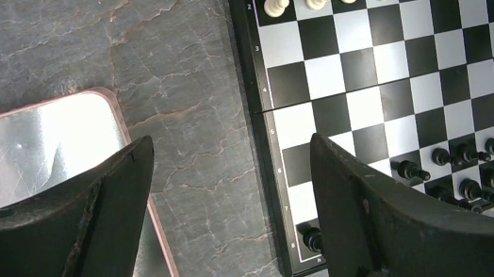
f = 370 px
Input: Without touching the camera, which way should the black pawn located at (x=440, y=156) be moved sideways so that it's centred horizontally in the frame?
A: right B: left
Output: B
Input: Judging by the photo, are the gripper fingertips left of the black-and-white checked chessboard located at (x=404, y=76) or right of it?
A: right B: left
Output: B
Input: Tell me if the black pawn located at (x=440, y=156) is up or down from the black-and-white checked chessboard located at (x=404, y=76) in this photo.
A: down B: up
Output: A
